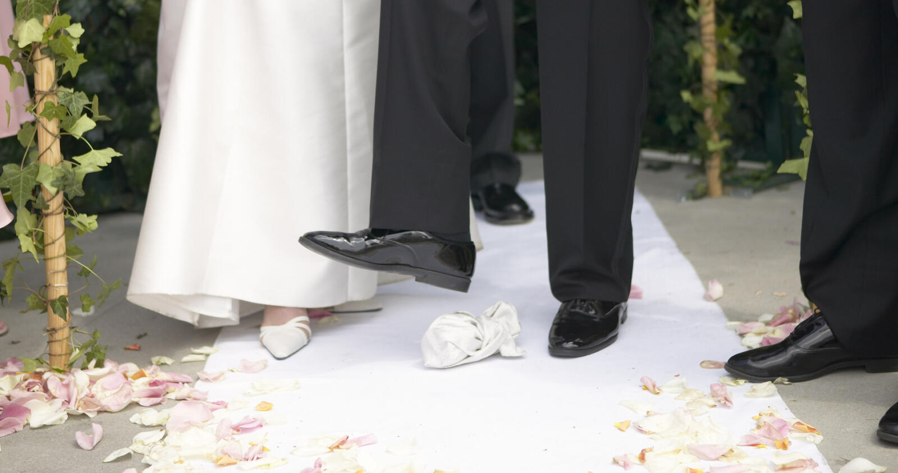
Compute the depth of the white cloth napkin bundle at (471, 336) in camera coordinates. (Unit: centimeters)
212.2
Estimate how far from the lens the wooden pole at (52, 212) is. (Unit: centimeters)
203.1
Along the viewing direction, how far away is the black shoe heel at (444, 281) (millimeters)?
2106
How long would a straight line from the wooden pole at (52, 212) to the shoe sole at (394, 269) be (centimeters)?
55.3
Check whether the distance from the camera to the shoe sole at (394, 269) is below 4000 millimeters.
Yep.
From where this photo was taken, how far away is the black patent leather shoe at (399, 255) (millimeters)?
2075
